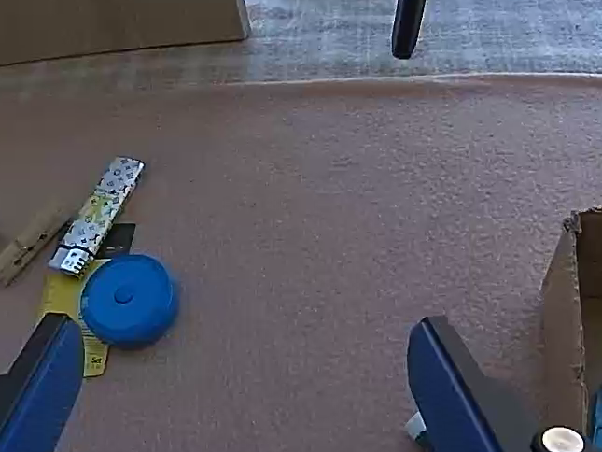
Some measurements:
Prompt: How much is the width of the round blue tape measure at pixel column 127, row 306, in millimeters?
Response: About 48 mm.

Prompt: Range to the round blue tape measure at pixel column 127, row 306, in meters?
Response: Approximately 0.274 m.

